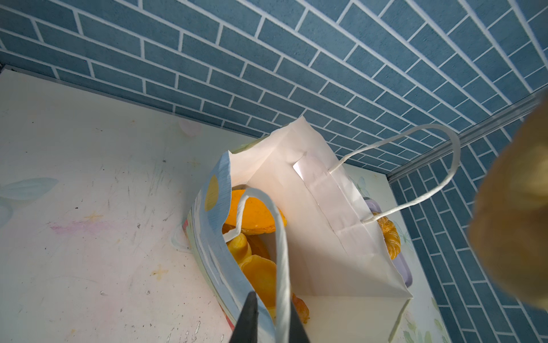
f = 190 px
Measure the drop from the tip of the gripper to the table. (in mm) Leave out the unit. 299
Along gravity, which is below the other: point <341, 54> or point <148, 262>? point <148, 262>
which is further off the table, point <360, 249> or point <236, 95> point <360, 249>
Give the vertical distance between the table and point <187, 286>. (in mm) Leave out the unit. 0
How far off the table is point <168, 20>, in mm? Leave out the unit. 179
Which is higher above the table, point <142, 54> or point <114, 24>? point <114, 24>
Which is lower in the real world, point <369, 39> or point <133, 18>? point <133, 18>
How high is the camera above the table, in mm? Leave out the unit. 394
